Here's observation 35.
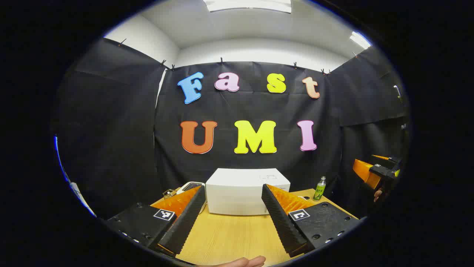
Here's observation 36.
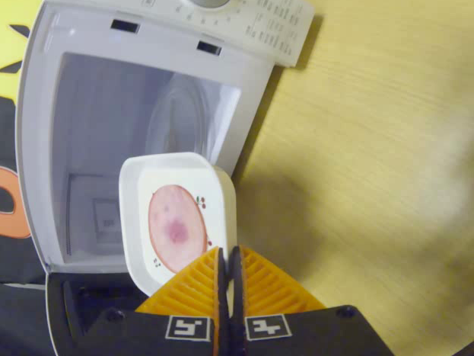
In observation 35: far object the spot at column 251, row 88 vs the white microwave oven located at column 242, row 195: The spot at column 251, row 88.
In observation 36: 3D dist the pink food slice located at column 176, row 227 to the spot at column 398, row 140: 19.8 cm.
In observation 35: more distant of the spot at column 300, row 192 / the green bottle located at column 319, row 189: The spot at column 300, row 192.
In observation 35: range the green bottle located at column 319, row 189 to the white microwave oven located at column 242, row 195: 47.5 cm.
